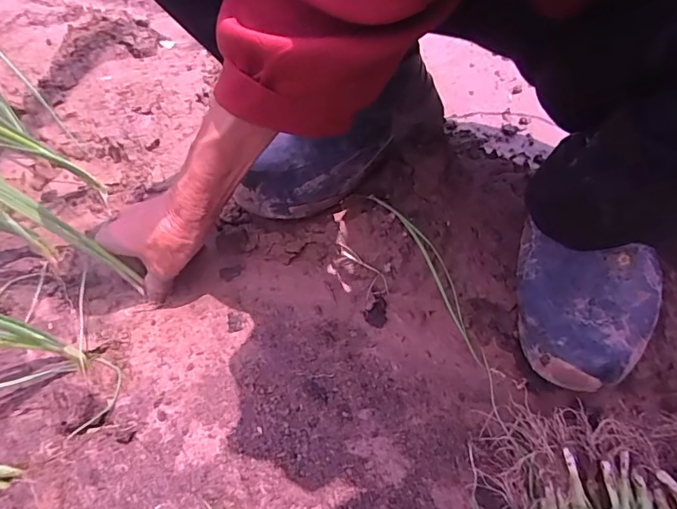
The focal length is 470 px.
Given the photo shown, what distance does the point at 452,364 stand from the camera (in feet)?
1.256

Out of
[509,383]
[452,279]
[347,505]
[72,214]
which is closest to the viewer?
[347,505]

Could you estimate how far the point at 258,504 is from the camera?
31.5 cm

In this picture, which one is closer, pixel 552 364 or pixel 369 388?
pixel 552 364

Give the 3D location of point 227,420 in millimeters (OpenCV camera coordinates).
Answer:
(-85, 128, 354)

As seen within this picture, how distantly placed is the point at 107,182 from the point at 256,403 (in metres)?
0.317

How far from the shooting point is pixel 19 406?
0.360 meters

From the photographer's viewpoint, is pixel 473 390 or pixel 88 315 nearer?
pixel 473 390

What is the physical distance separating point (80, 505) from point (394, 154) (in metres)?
0.390

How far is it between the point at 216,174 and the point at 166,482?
223 mm

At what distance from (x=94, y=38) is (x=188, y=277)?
0.359m

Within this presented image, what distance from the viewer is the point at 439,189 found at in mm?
443

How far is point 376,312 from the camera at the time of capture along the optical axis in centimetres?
40.5

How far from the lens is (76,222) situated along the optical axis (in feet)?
1.603

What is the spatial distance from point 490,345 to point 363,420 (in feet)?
0.408

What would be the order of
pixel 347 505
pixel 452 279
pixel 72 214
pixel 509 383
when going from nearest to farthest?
pixel 347 505, pixel 509 383, pixel 452 279, pixel 72 214

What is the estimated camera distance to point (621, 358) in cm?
32.3

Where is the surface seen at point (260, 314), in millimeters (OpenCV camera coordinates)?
(-69, 55, 419)

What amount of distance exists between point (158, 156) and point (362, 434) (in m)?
0.367

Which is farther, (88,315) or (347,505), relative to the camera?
(88,315)

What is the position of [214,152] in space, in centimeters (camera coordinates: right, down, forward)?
(-8.6, -7.0, 33.4)

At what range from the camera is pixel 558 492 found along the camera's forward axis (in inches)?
11.42

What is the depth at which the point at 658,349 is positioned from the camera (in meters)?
0.363
